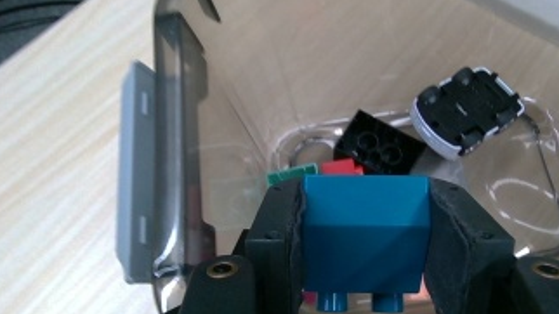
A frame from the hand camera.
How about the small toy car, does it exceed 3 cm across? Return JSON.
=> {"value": true}
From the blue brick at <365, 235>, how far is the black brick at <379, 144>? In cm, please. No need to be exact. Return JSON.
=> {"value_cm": 14}
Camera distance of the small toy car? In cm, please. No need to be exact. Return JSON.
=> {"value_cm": 21}
